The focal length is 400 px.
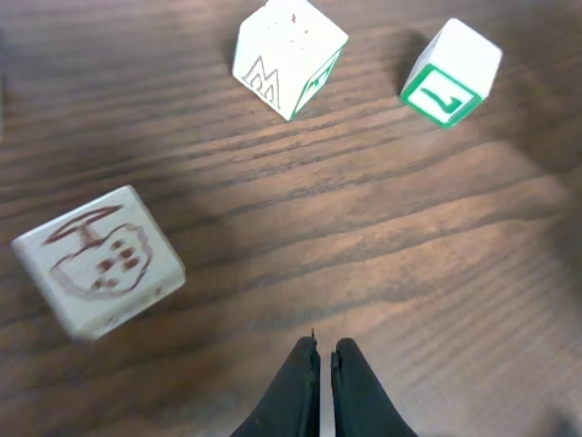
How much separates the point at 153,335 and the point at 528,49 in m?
0.25

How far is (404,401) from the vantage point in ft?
0.47

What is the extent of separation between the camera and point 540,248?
18.1 centimetres

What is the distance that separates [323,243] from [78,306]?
85 mm

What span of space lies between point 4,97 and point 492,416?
21.6 centimetres

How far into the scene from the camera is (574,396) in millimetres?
162

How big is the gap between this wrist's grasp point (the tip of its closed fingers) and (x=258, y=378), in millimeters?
49

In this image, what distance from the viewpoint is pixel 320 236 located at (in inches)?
6.14

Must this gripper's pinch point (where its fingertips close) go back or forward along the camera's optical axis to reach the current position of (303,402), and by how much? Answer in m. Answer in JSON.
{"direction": "back", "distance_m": 0.031}

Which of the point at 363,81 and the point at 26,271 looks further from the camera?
the point at 363,81

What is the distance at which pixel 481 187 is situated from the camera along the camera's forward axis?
0.18 meters

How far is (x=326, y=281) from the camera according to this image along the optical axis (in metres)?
0.15

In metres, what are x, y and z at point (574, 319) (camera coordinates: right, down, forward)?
(0.134, 0.048, 0.174)

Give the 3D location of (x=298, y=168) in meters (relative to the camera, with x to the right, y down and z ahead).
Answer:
(0.004, -0.021, 0.163)

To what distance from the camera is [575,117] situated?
0.22m

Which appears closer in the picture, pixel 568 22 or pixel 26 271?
pixel 26 271

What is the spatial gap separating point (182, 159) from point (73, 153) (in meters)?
0.04

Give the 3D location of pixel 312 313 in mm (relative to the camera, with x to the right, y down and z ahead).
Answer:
(8, 35, 146)

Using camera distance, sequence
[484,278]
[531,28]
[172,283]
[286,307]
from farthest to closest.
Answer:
[531,28]
[484,278]
[286,307]
[172,283]

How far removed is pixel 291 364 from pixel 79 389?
0.266 ft

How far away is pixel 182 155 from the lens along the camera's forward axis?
153 millimetres

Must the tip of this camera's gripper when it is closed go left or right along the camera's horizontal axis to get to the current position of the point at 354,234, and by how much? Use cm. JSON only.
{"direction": "right", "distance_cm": 1.8}

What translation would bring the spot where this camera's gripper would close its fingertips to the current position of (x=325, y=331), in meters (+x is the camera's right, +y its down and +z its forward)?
(0.005, 0.008, 0.050)

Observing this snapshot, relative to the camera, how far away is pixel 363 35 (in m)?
0.19

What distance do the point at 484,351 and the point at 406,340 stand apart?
3.7 cm

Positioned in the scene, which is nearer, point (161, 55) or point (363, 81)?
point (161, 55)

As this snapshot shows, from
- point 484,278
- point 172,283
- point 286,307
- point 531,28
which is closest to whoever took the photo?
point 172,283
